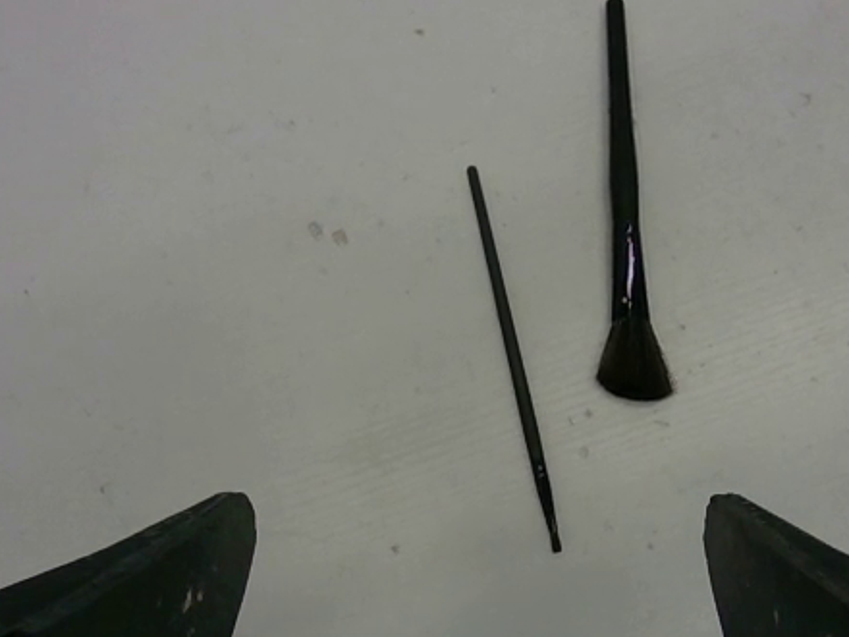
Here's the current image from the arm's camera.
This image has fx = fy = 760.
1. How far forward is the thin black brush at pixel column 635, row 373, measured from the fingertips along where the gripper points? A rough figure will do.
123 mm
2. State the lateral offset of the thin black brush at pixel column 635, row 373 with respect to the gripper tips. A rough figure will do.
right: 58 mm
